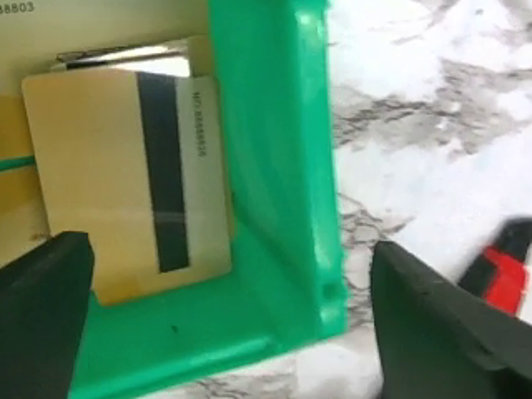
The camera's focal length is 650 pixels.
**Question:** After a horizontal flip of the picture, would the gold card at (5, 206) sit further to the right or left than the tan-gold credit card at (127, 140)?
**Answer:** right

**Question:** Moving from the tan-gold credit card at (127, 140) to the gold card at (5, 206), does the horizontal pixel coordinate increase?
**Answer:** no

